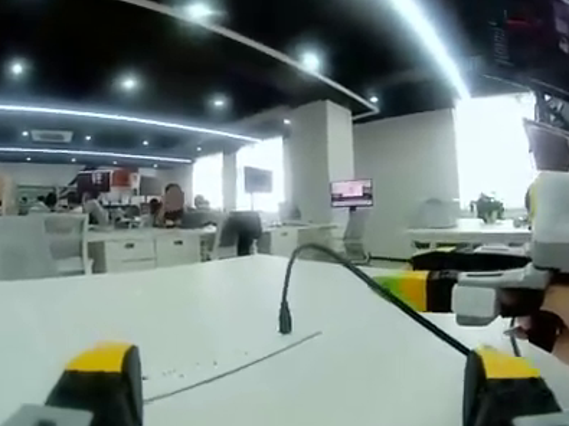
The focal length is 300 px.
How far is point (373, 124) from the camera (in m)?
5.361
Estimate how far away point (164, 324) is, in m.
0.393
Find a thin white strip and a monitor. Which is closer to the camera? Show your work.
Thin white strip: pixel (164, 9), depth: about 203.3 cm
Monitor: pixel (356, 192), depth: about 409.2 cm
Comparison: 203.3 < 409.2
Answer: thin white strip
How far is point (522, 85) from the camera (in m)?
0.569
